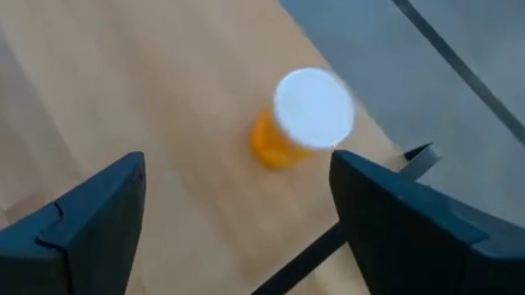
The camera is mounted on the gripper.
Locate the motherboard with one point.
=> not in the image
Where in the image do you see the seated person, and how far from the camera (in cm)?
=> not in frame
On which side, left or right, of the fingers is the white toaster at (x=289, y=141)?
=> not in the image
